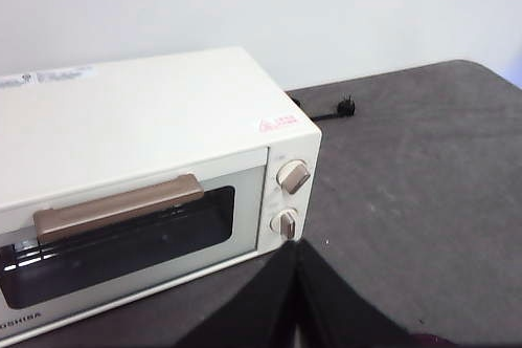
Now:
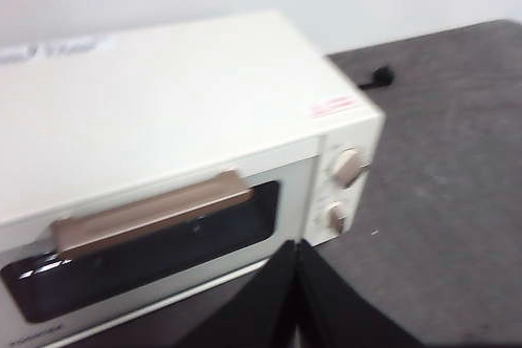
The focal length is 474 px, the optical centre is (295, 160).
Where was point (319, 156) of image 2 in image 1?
[266, 165]
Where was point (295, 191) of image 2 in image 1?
[247, 196]
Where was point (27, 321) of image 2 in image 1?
[10, 306]
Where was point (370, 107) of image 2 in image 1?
[312, 124]
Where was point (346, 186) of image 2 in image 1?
[291, 192]
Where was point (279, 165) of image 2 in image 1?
[232, 171]
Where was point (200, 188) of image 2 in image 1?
[160, 187]
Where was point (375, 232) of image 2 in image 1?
[328, 241]
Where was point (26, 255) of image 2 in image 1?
[12, 241]
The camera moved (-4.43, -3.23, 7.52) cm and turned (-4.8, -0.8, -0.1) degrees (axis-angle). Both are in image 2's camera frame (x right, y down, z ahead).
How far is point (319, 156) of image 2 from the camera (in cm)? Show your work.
Match in image 1: (266, 165)
Lens distortion: small
Corrected for the turn = (266, 165) rotated by (4.8, 0.8, 0.1) degrees = (273, 125)
Shift in x = 273 - 319 = -46 px
Pixels from centre = 273 - 295 = -22 px
Depth = (focal length * move right - pixels from centre * move ahead) / shift = (474 * (-4.43) - (-22) * 7.52) / (-46) = (-2099.82 - (-165.44)) / (-46) = -1934.38 / (-46) = 42.1 cm
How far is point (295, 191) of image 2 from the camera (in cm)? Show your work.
Match in image 1: (247, 196)
Lens distortion: small
Corrected for the turn = (247, 196) rotated by (4.8, 0.8, 0.1) degrees = (254, 156)
Shift in x = 254 - 295 = -41 px
Pixels from centre = 254 - 295 = -41 px
Depth = (focal length * move right - pixels from centre * move ahead) / shift = (474 * (-4.43) - (-41) * 7.52) / (-41) = (-2099.82 - (-308.32)) / (-41) = -1791.5 / (-41) = 43.7 cm
